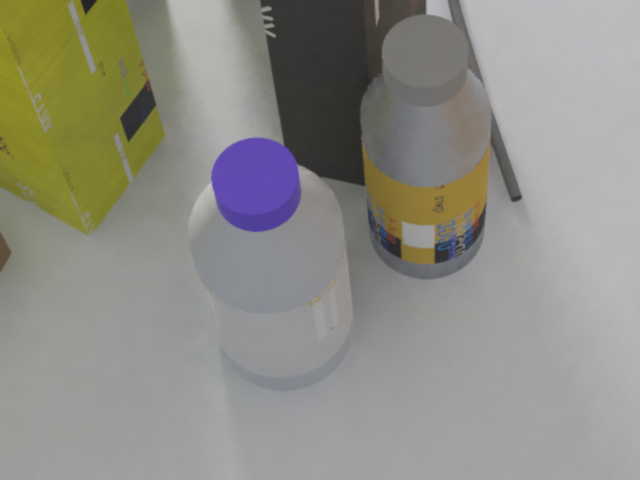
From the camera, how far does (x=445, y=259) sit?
679 mm

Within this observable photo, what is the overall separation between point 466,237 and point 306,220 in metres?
0.106

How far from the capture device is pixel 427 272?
688mm

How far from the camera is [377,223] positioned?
671mm

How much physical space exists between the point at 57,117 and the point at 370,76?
12.0 centimetres

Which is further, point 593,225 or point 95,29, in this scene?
point 593,225

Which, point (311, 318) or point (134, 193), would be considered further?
point (134, 193)

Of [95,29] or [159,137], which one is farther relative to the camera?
[159,137]

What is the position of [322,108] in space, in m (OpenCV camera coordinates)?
(0.001, -0.052, 0.664)

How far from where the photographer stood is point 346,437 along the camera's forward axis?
0.666 metres

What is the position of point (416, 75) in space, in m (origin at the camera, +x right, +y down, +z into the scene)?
(0.033, -0.057, 0.577)

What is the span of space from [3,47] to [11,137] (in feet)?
0.272

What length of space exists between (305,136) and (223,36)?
89 millimetres

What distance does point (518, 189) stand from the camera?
2.314 feet

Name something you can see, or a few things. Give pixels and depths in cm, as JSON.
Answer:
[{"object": "bottle", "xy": [426, 150], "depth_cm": 60.3}]

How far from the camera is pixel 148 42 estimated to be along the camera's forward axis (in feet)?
2.475

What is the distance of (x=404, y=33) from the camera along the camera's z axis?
0.585 m

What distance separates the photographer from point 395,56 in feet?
1.907
